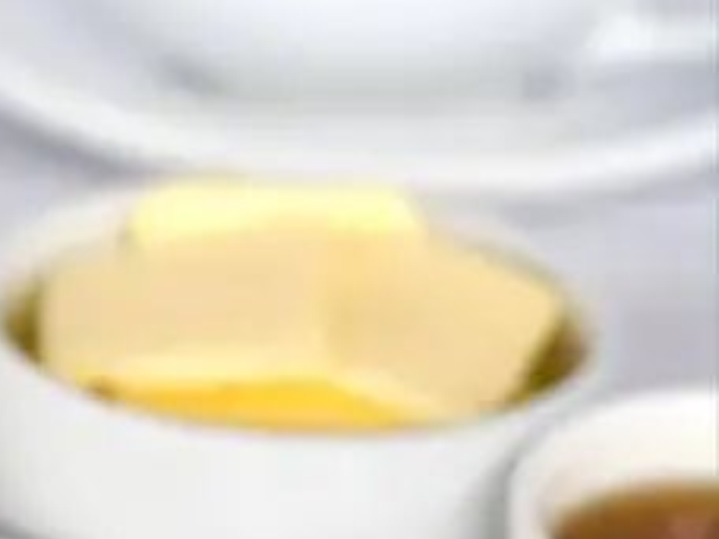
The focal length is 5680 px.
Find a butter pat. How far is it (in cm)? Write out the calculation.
Location: (294, 316)
Opposite edges: (42, 304), (559, 323)
Apparent size = sqrt((559 - 42)^2 + (323 - 304)^2) = 517 px
True size ≈ 6.7 cm
Depth = focal length * true size / apparent size = 5680 * 6.7 / 517 = 73.6 cm
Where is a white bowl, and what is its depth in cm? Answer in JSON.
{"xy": [238, 480], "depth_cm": 71.6}
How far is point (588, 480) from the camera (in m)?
0.714
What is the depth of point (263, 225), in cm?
76.3
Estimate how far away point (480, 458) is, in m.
0.715
